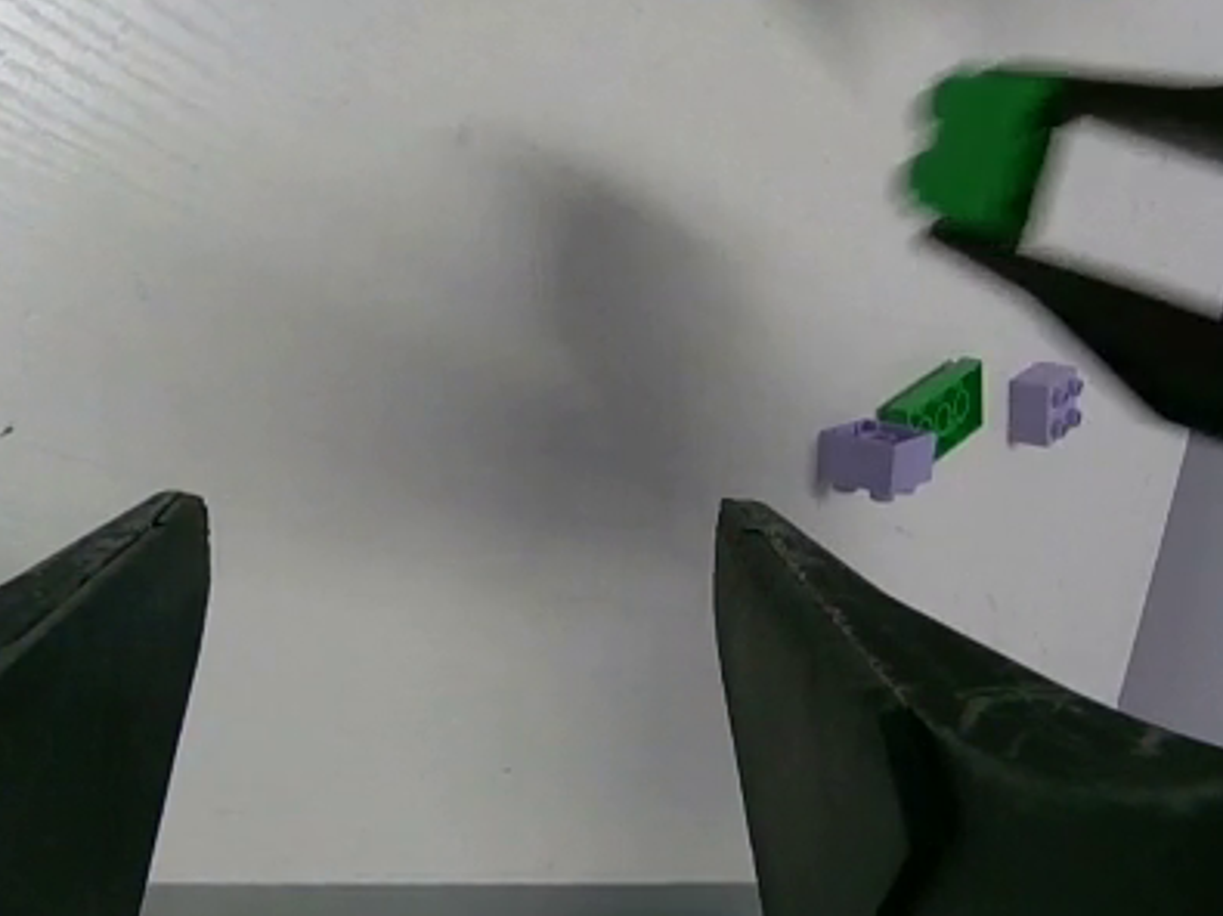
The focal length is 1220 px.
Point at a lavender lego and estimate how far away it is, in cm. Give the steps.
Location: (1041, 397)
Edges: (1044, 363), (1044, 447)
Size in the image = 447 − 363 = 84 px
Real size ≈ 4.0 cm
Distance = focal length × real size / size in the image = 1220 × 4.0 / 84 = 58.1 cm
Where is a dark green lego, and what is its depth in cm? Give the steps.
Location: (995, 119)
Edges: (955, 223), (1005, 73)
Size in the image = √((1005 − 955)² + (223 − 73)²) = 158 px
Real size ≈ 3.2 cm
Distance = focal length × real size / size in the image = 1220 × 3.2 / 158 = 24.7 cm
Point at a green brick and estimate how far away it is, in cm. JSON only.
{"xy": [945, 403], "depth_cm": 51.1}
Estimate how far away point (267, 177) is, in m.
0.281
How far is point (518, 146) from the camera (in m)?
0.334
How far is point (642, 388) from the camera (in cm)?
38.7
